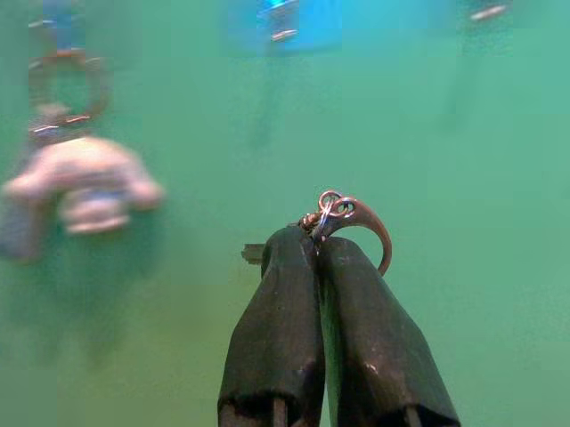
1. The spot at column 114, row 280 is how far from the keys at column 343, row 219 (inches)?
around 4.5 inches
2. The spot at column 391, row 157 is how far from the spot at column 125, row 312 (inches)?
around 5.6 inches
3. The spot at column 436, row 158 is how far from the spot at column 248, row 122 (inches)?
around 3.3 inches
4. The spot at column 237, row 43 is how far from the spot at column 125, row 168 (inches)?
around 2.6 inches
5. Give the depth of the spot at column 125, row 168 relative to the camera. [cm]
around 13.7 centimetres
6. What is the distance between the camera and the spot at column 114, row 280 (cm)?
around 16.2 centimetres
